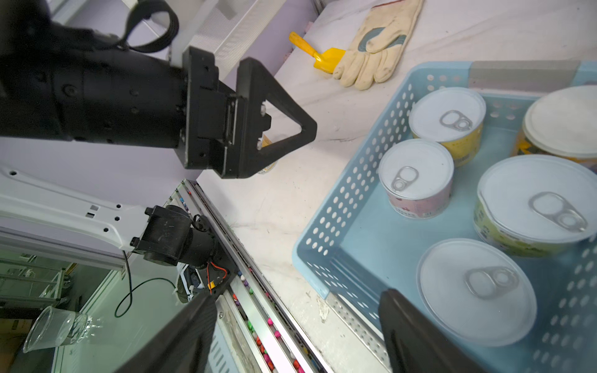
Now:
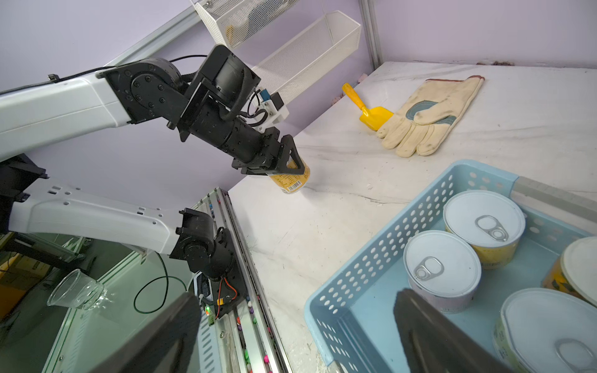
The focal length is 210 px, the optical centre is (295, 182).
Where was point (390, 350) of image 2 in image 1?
[384, 269]
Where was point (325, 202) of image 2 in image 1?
[296, 157]
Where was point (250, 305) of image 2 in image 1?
[243, 278]
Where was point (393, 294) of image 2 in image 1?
[378, 220]
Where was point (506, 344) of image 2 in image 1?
[487, 220]
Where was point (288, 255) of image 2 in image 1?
[270, 219]
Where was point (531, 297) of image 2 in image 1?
[502, 169]
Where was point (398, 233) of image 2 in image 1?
[370, 157]
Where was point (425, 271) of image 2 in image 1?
[402, 182]
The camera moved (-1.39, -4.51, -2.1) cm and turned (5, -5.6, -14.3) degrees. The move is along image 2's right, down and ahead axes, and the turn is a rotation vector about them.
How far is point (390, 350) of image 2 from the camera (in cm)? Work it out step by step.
In image 1: (384, 269)
Lens distortion: small, but non-square pixels can throw off triangulation
Estimated depth ≈ 26.4 cm
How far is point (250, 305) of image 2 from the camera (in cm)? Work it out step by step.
In image 1: (243, 278)
Lens distortion: small, but non-square pixels can throw off triangulation
Estimated depth ≈ 39.7 cm
